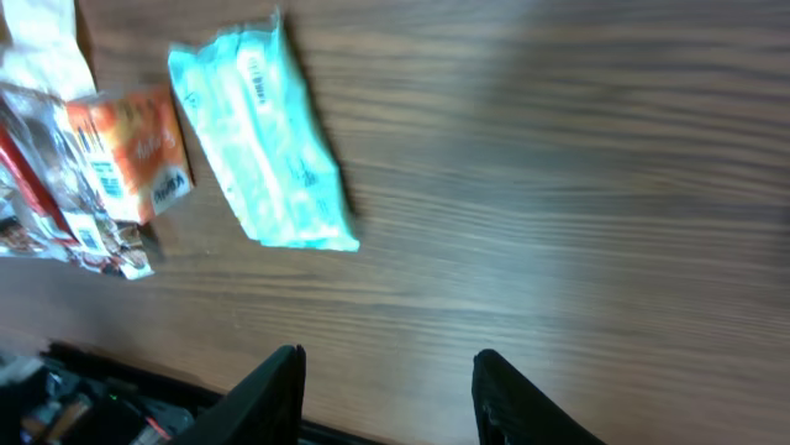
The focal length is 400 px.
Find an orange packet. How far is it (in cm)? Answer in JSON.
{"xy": [125, 122], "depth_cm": 21.8}
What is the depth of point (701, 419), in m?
0.248
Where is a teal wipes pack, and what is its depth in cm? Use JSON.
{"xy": [240, 88], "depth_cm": 20.7}
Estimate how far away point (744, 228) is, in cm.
18.3
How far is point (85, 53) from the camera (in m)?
0.252
